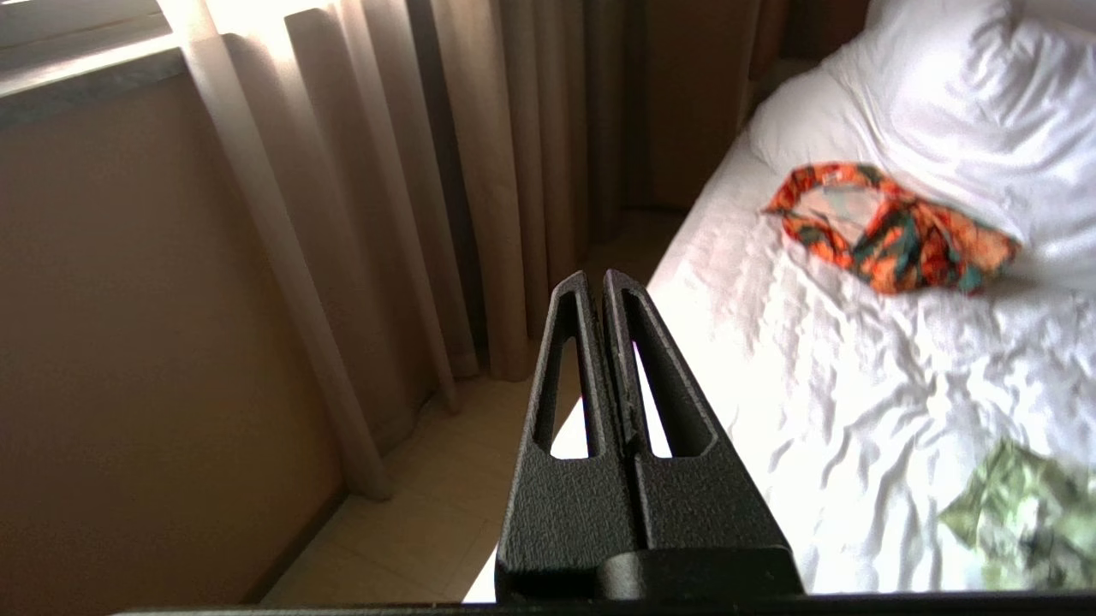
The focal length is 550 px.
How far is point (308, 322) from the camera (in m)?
1.04
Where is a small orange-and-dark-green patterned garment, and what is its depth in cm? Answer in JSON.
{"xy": [911, 246], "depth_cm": 97.5}
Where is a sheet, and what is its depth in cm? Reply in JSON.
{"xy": [869, 387], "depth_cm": 83.0}
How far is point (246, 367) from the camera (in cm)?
100.7
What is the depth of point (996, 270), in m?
0.93
